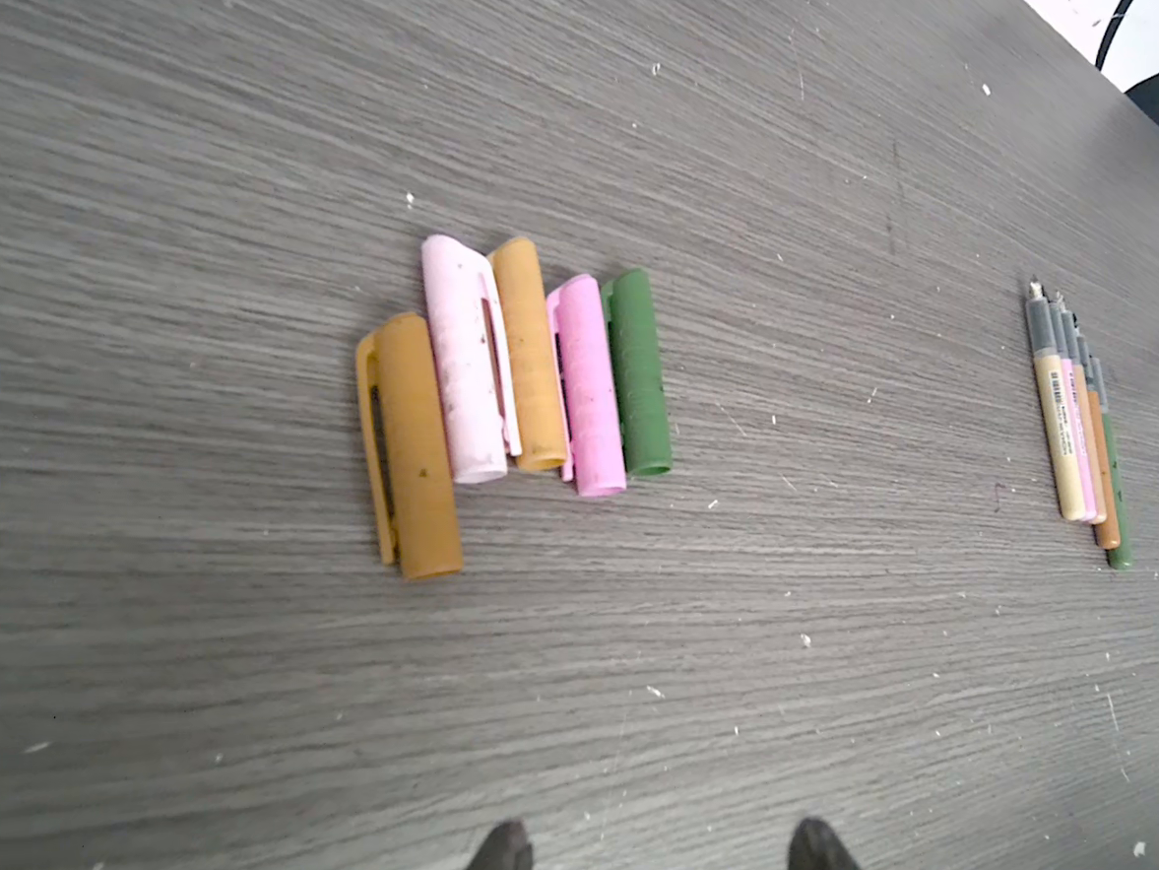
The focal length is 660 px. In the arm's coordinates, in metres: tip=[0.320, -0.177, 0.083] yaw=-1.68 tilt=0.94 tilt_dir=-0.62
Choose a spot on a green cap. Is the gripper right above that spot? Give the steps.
Green cap: at (627, 293)
Where the gripper would land: (473, 811)
Gap right in the image: about 0.031 m
Gap up in the image: about 0.130 m
Image right, in the arm's axes = (cos(yaw), sin(yaw)) = (cos(-1.68), sin(-1.68)) = (-0.109, -0.994)
Image up, in the arm's axes = (-sin(yaw), cos(yaw)) = (0.994, -0.109)
Move = gap right * image right + gap up * image up = 0.031 * (-0.109, -0.994) + 0.130 * (0.994, -0.109) = (0.126, -0.045) m
Goal = tip + move = (0.320, -0.177) + (0.126, -0.045) = (0.446, -0.222) m
Length of the move = sqrt(0.126^2 + (-0.045)^2) = 0.134 m
Lined up (within 0.02 m)? 0.134 >= 0.02, so no
